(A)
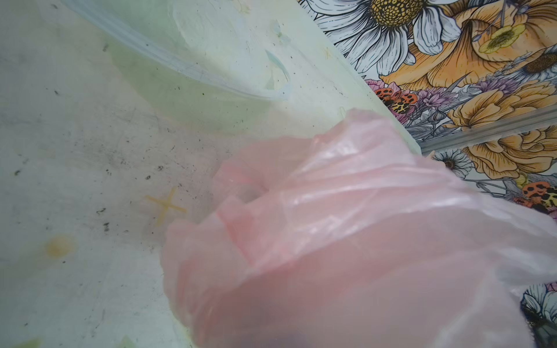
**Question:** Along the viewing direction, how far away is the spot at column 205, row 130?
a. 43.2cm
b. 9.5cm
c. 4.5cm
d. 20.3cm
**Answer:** d. 20.3cm

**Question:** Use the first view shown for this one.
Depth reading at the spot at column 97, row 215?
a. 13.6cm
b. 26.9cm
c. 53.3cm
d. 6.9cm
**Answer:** a. 13.6cm

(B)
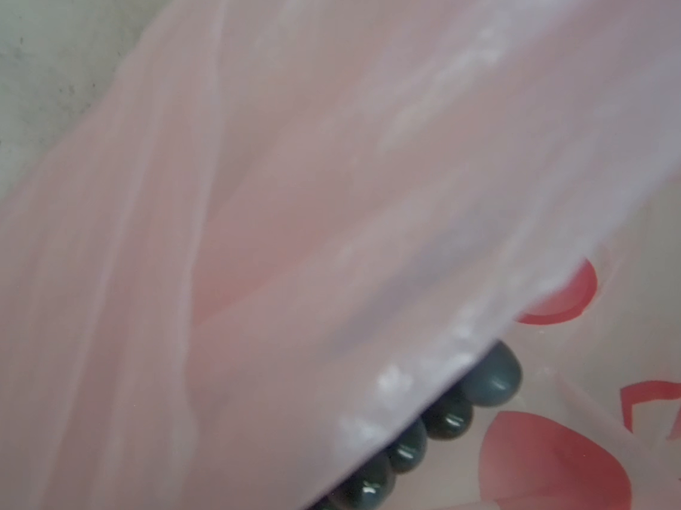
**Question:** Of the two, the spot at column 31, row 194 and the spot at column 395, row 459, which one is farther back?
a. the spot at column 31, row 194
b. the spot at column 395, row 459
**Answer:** b. the spot at column 395, row 459

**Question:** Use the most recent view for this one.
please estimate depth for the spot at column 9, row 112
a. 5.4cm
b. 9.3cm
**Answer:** b. 9.3cm

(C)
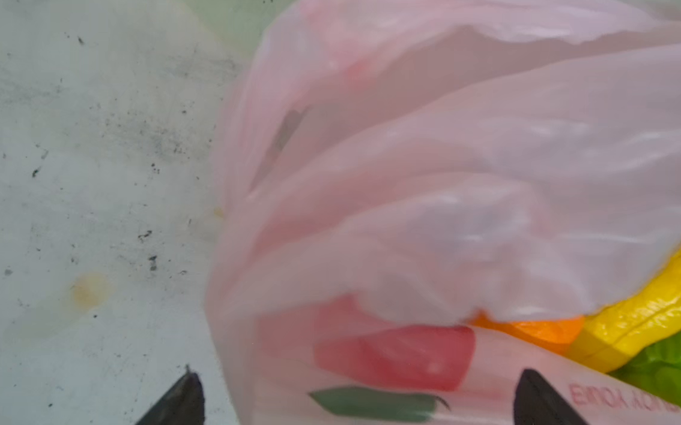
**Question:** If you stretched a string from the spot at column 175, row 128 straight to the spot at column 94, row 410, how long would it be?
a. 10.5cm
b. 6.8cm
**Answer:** a. 10.5cm

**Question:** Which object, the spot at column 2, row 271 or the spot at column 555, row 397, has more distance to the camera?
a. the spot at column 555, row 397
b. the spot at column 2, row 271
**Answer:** b. the spot at column 2, row 271

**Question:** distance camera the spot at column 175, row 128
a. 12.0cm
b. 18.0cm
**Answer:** b. 18.0cm

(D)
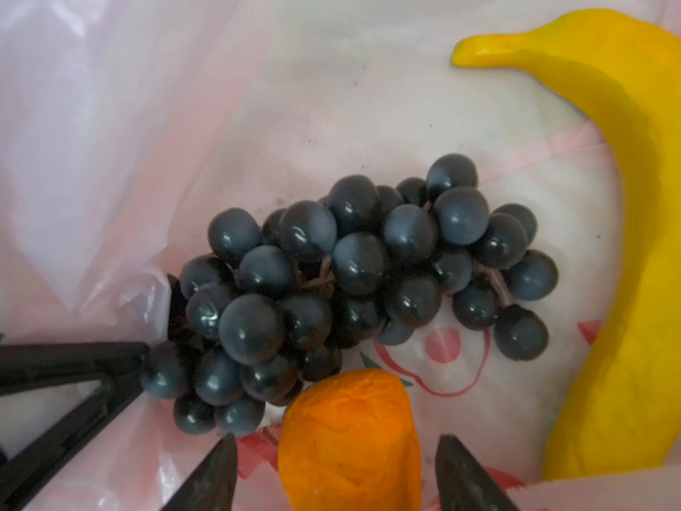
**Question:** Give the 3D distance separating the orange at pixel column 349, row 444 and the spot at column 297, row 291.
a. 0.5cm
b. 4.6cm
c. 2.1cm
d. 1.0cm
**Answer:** b. 4.6cm

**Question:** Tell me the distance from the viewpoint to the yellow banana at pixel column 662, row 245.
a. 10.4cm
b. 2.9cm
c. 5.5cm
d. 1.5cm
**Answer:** a. 10.4cm

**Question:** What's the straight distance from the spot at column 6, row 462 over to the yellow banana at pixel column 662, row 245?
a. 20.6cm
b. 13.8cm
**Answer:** a. 20.6cm

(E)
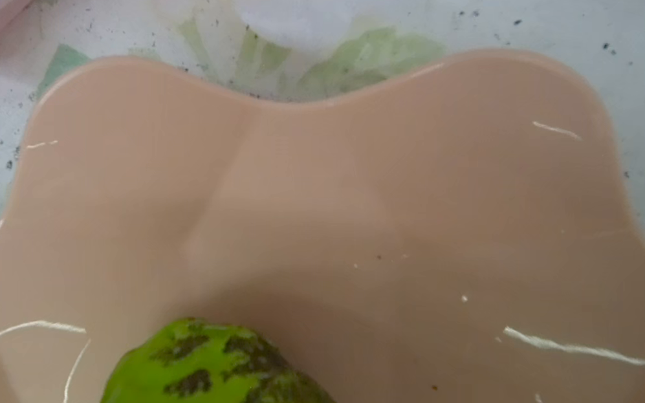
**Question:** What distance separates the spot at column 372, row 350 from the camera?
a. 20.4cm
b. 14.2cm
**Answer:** b. 14.2cm

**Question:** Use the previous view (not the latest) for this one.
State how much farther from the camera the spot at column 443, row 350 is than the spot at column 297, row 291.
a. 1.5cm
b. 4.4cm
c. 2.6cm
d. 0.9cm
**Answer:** c. 2.6cm

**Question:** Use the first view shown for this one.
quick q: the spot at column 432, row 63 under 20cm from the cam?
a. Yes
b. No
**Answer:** b. No

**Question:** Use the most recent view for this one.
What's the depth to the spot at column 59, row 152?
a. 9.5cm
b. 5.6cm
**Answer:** a. 9.5cm

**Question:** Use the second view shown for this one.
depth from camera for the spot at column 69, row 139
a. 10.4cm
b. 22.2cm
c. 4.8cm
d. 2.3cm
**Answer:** a. 10.4cm

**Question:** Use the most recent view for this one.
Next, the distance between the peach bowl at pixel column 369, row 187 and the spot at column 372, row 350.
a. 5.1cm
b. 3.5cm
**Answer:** a. 5.1cm

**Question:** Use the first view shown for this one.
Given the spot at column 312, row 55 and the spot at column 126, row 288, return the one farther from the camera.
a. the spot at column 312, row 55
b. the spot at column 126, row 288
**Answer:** a. the spot at column 312, row 55

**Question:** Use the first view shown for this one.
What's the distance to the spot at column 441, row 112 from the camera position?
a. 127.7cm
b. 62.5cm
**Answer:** b. 62.5cm

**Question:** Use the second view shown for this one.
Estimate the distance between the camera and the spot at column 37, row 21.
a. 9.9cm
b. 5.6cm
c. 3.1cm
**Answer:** a. 9.9cm

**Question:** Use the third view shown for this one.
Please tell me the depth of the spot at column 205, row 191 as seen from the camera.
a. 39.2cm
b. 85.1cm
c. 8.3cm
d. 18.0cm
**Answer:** d. 18.0cm

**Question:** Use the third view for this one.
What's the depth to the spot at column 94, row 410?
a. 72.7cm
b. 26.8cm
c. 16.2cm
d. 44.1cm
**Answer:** c. 16.2cm

